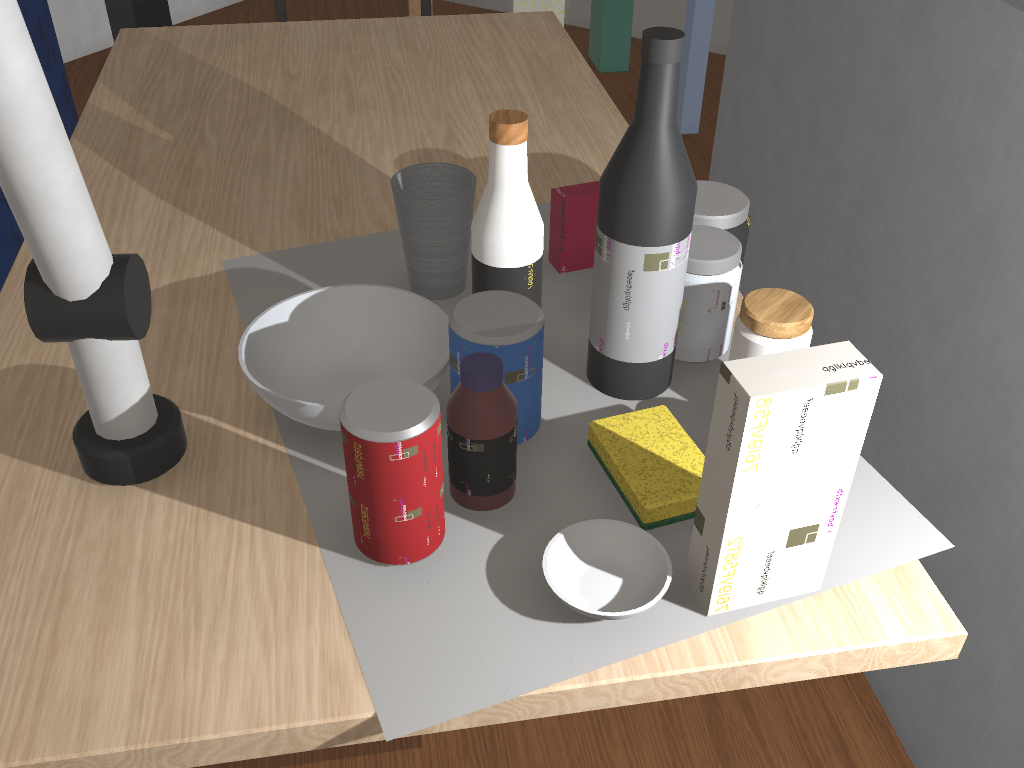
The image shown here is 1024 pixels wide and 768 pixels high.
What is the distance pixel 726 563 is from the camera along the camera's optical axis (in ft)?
2.09

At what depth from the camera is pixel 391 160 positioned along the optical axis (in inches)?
48.76

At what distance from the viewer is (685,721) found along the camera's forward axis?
1467mm

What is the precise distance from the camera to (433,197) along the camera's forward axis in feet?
3.21

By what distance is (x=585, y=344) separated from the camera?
3.019 ft

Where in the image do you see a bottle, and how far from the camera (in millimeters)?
(643, 235), 757 millimeters

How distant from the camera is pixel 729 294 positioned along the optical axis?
0.86 m

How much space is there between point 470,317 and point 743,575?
27.5cm

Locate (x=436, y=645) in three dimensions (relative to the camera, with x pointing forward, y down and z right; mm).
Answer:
(644, 170, -49)

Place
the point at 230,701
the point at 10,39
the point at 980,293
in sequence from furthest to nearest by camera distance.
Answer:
the point at 980,293
the point at 230,701
the point at 10,39

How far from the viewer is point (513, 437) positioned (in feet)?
2.36

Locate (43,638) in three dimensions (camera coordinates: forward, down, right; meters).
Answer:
(0.646, 0.166, -0.306)

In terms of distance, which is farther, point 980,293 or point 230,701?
point 980,293

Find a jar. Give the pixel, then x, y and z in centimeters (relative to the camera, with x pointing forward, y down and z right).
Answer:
(709, 295), at (84.7, -7.6, 16.9)

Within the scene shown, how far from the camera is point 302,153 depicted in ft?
4.11

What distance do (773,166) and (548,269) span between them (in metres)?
0.82

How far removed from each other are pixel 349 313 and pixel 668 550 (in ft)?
1.19

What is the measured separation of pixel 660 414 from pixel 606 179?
192 mm

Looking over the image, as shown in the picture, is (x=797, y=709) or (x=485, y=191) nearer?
(x=485, y=191)
